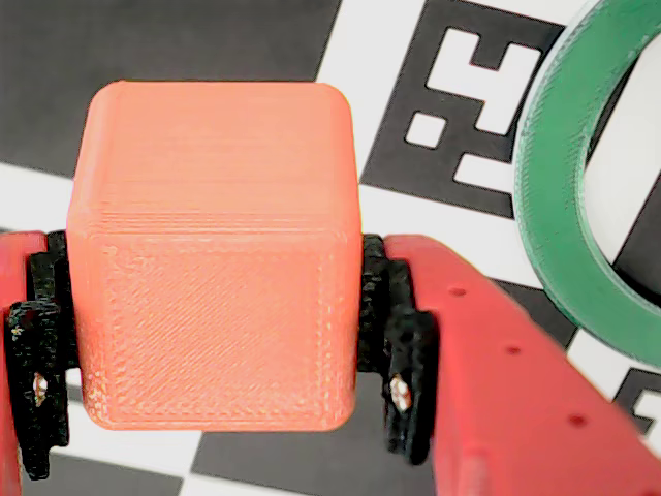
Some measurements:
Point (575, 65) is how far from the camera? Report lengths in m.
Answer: From where the picture was taken, point (575, 65) is about 0.169 metres away.
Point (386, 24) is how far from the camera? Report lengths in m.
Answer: From where the picture was taken, point (386, 24) is about 0.166 metres away.
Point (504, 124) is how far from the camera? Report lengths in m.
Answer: From where the picture was taken, point (504, 124) is about 0.176 metres away.
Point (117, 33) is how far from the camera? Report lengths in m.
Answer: From where the picture was taken, point (117, 33) is about 0.166 metres away.
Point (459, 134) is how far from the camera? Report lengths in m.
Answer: From where the picture was taken, point (459, 134) is about 0.178 metres away.
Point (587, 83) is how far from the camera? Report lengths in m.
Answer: From where the picture was taken, point (587, 83) is about 0.171 metres away.
